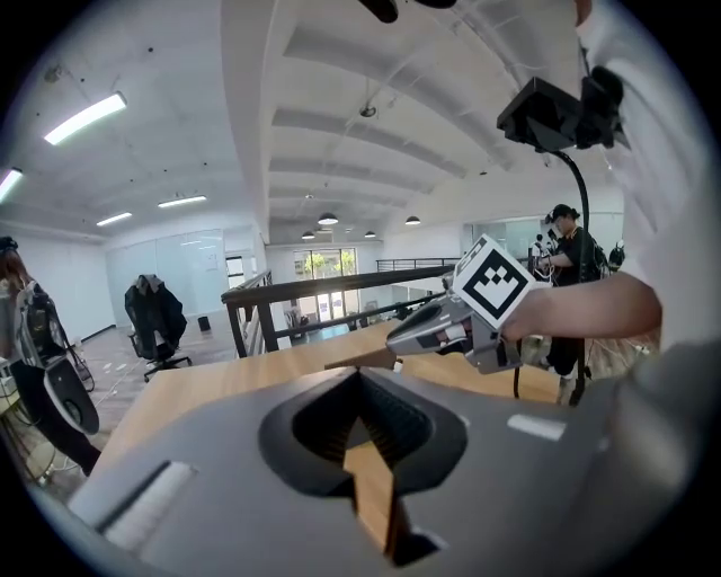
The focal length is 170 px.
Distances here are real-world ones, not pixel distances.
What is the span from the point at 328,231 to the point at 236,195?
11.822 ft

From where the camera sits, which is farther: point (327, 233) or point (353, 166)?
point (327, 233)

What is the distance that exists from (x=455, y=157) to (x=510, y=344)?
200.75 inches

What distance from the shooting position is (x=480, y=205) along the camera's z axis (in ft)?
13.568

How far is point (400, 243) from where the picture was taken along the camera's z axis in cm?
657.1

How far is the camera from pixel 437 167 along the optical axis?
3572 millimetres

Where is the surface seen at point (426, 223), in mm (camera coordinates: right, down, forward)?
(2429, -2346, 5720)

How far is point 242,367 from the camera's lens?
51.7 cm

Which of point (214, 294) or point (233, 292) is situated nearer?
point (233, 292)

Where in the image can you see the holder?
[357,361]

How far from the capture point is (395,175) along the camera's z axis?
4.458m

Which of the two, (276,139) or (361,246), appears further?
(361,246)

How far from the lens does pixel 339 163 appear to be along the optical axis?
363.2 centimetres

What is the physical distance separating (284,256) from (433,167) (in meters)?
5.903

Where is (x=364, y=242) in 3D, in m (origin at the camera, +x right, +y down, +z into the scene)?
(0.198, -1.791, 6.562)

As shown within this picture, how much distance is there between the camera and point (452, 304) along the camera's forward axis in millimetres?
193

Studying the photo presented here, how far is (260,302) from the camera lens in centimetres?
70.5

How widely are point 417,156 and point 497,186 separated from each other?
2578mm
